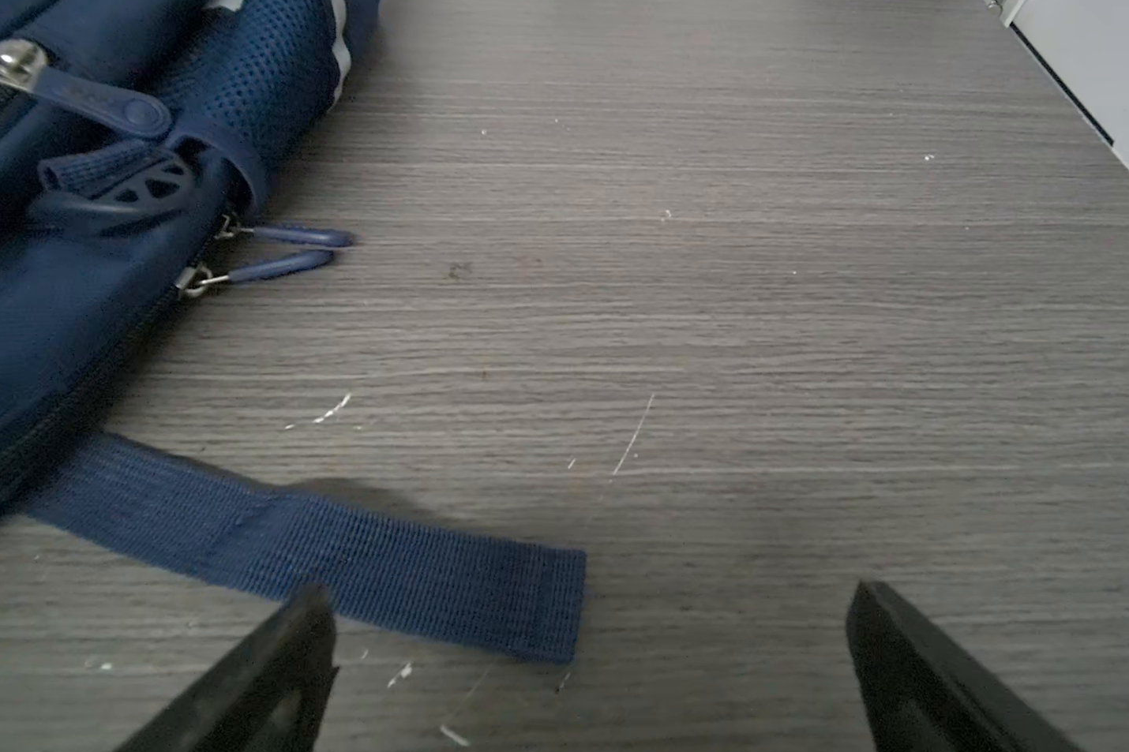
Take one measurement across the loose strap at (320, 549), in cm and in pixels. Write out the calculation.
True size: about 15.0 cm
Opposite edges: (50, 482), (580, 614)
Apparent size = sqrt((580 - 50)^2 + (614 - 482)^2) = 546 px
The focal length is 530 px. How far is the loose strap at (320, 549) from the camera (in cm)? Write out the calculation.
Distance from the camera = focal length * true size / apparent size = 530 * 15.0 / 546 = 14.6 cm
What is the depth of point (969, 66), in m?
0.313
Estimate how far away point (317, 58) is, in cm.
20.3
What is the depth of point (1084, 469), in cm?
16.4
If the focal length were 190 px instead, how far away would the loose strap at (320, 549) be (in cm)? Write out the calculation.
Distance from the camera = focal length * true size / apparent size = 190 * 15.0 / 546 = 5.2 cm
